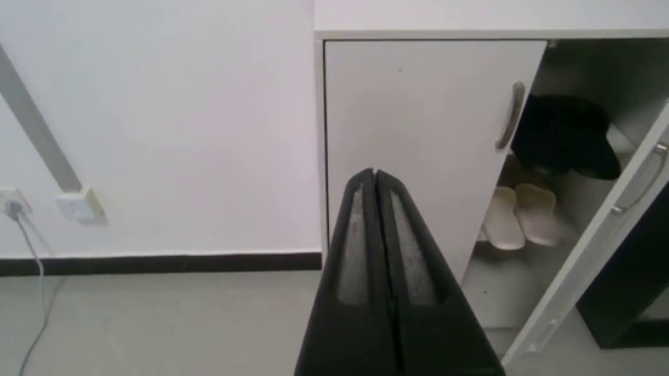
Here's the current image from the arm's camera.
What's the depth of the pale slippers at <523, 214> in this frame, in centimeters? Just the number.
88.5
What's the depth of the point at <302, 302> in this frame, in centimeters? Just the number.
117.4
What distance is the point at <114, 251> from the camera at, in centimeters? Just the number.
117.7
Can you tell how far the point at <474, 95> is from the camera, in centimeters? Just the number.
53.0
I want the depth gap: how far behind the point at <608, 3> is the point at <648, 332>, in centimeters? Just the number.
48.0
Guess how far the point at <173, 349> is from the lens. Give it in centimeters. Just the number.
107.2
How far off is the point at <71, 58> from whoever took this picture, in centimeters? Just the number.
80.3
